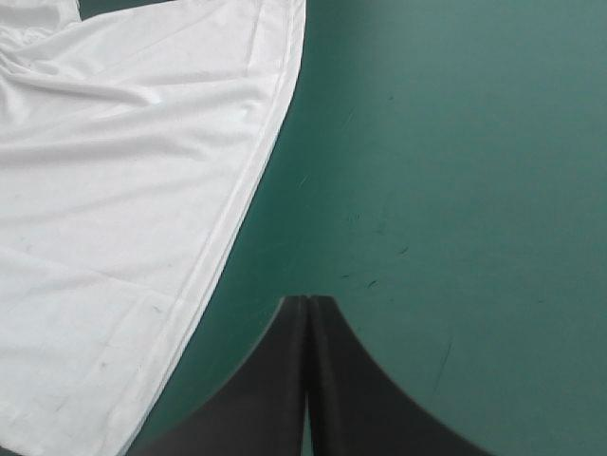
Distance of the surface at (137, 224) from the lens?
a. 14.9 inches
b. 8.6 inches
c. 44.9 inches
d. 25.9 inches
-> a.
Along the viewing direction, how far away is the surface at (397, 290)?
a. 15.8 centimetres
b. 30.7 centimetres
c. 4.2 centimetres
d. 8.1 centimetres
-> b.
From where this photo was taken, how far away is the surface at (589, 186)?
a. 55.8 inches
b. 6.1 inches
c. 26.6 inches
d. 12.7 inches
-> d.
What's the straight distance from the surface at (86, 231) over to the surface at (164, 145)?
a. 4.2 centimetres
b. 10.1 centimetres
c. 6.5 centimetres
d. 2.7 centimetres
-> b.
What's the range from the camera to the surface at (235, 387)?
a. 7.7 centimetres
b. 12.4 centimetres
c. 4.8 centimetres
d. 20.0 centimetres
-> a.
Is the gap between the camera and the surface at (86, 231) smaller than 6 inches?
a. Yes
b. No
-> b.
